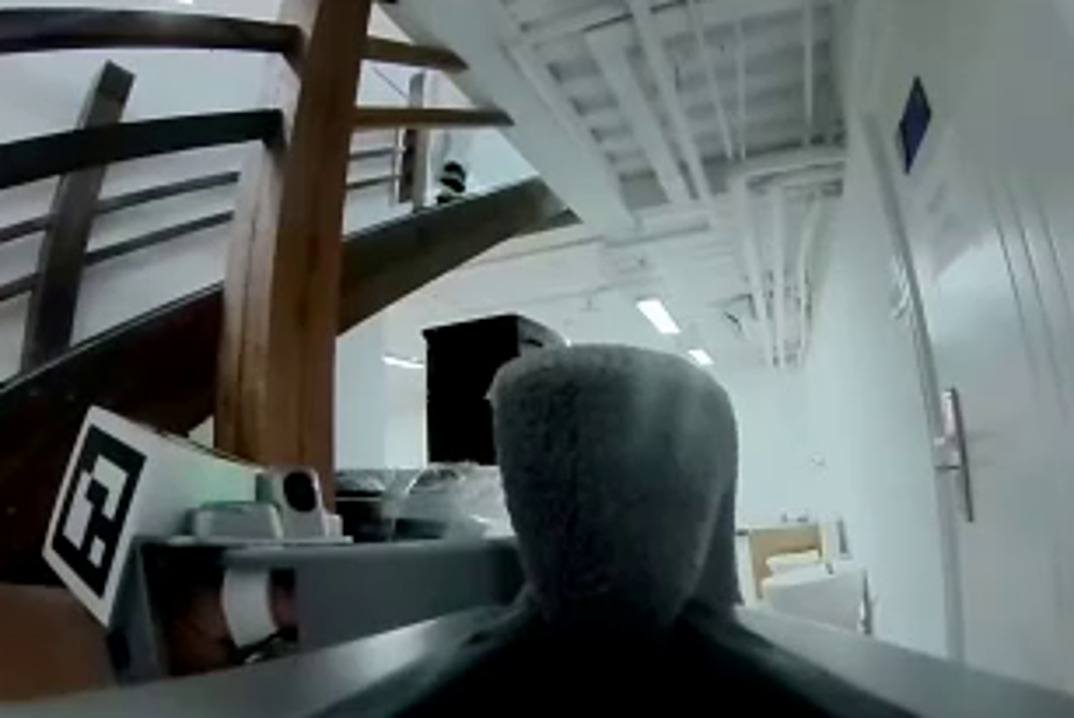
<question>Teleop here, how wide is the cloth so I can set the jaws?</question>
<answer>Maybe 44 mm.</answer>
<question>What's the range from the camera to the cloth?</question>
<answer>Estimated at 89 mm.</answer>
